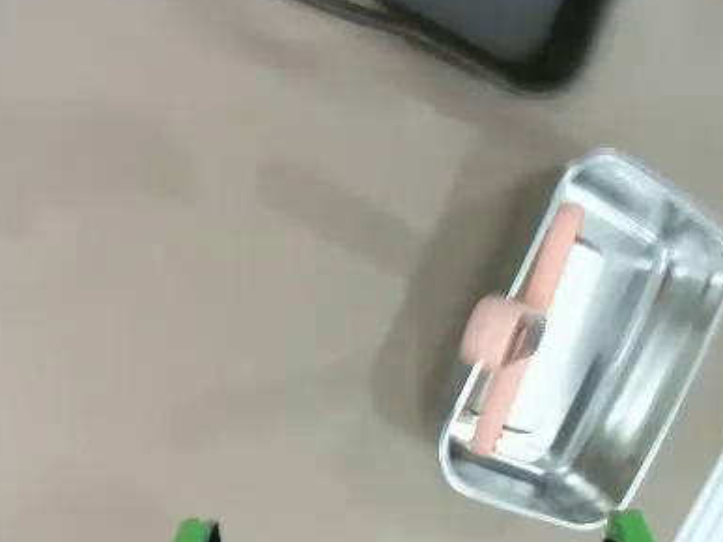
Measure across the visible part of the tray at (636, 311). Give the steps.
Real size ≈ 18.8 cm
Edges: (516, 511), (670, 187)
Size in the image = √((670 - 516)² + (511 - 187)²) = 359 px
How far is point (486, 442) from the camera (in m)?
0.335
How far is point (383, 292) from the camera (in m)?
0.356
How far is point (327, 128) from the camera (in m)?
0.327
